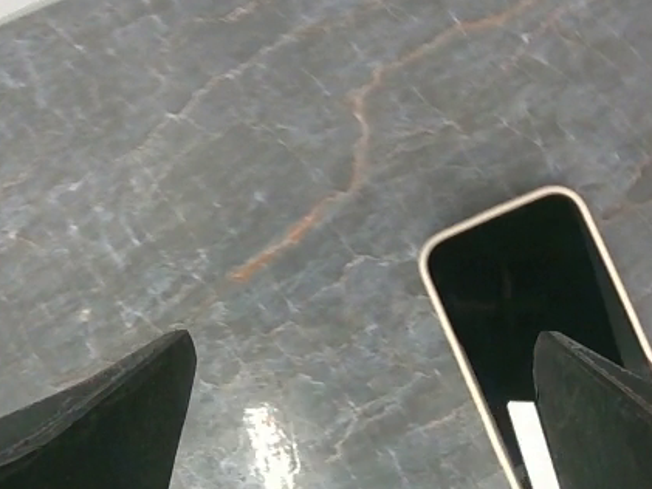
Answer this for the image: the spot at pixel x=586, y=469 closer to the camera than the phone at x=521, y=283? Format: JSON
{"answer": true}

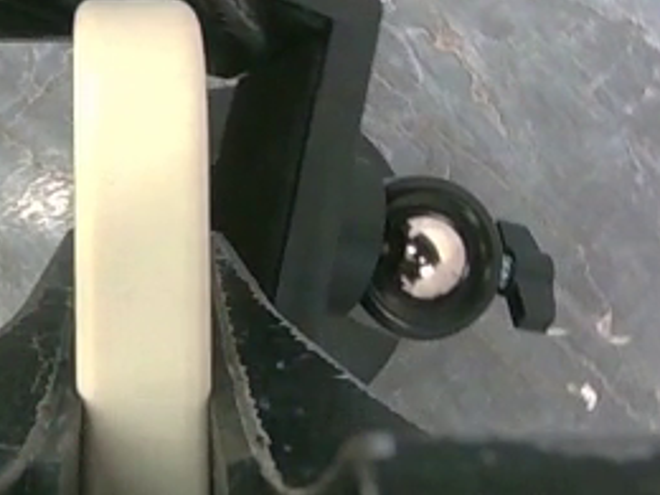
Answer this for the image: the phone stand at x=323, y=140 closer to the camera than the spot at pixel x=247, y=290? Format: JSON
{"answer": false}

